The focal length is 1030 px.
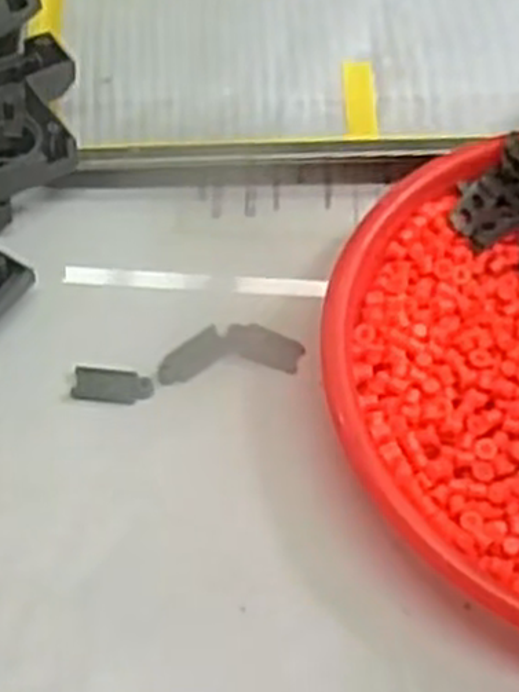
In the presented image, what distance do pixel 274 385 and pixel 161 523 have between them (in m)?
0.081

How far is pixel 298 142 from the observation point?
0.541 m

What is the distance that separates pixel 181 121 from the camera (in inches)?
21.31

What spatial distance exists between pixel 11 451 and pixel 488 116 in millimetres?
296

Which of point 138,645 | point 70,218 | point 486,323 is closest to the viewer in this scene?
point 138,645

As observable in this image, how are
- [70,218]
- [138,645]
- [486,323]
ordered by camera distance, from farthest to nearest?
[70,218] > [486,323] > [138,645]

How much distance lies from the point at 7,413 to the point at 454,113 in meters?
0.277

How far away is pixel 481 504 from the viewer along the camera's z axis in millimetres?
424

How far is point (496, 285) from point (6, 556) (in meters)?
0.248

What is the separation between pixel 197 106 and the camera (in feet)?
1.796

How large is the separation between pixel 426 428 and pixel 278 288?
0.101m

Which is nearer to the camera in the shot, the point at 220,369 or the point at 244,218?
the point at 220,369

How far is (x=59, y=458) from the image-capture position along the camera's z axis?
0.441 metres

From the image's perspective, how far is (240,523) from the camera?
0.427 metres

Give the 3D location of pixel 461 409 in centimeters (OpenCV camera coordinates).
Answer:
(8.4, 2.7, 44.1)

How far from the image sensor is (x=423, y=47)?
0.567 meters

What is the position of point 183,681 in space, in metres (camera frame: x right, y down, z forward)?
(-0.030, 0.131, 0.398)

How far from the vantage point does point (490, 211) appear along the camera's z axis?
490 mm

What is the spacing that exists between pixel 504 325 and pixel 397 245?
0.061m

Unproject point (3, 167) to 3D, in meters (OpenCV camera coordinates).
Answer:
(-0.119, -0.083, 0.474)

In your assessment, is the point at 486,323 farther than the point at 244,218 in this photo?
No

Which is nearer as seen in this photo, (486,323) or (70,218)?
(486,323)

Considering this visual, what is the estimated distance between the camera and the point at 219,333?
473 millimetres
